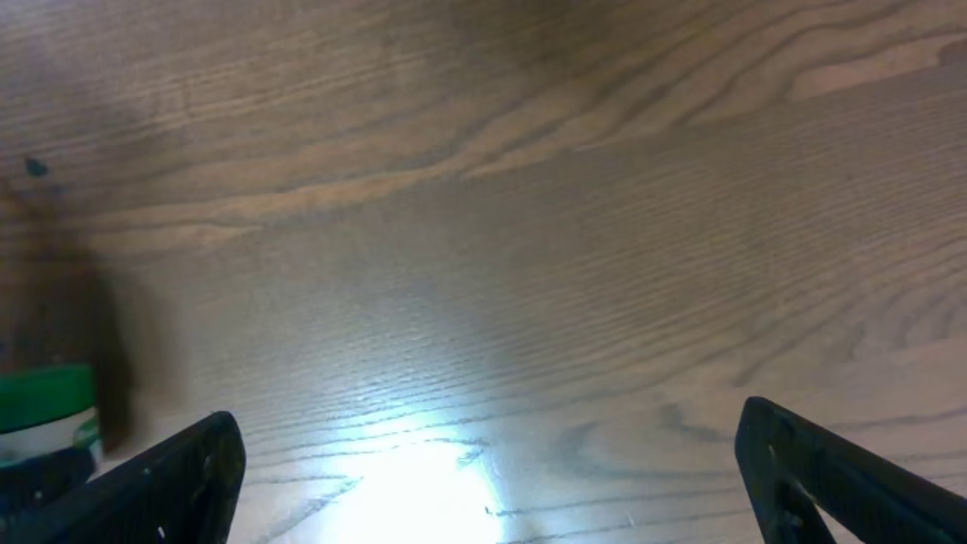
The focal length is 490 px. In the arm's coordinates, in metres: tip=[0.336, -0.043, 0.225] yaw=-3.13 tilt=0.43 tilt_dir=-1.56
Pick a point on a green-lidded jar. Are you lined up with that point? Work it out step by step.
Green-lidded jar: pixel (49, 413)
Spot straight below the gripper: (481, 323)
Error right in the picture ≈ -0.243 m
Error up in the picture ≈ -0.047 m
Picture right, in the arm's axes = (cos(yaw), sin(yaw)) = (cos(-3.13), sin(-3.13)) = (-1.000, -0.012)
Picture up, in the arm's axes = (-sin(yaw), cos(yaw)) = (0.012, -1.000)
Move = error right · picture right + error up · picture up = -0.243 · (-1.000, -0.012) + (-0.047) · (0.012, -1.000) = (0.242, 0.050) m
New position = tip + move = (0.336, -0.043) + (0.242, 0.050) = (0.578, 0.007) m
Distance to move = √(0.242² + 0.050²) = 0.247 m
Lined up (within 0.02 m)? 0.247 ≥ 0.02, so no
